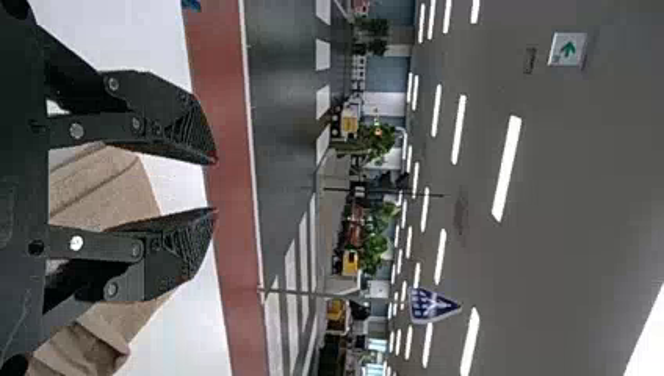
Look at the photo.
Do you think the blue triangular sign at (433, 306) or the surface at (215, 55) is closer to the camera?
The surface at (215, 55) is closest.
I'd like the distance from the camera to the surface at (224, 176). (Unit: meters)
Around 2.634 meters.
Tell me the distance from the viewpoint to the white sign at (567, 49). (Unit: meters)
I'd say 2.539 meters.
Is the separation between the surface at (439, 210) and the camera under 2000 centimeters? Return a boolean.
True
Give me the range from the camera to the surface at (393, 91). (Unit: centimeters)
It's about 1462.9 centimeters away.
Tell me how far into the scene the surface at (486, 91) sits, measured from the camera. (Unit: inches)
193.8 inches from the camera.
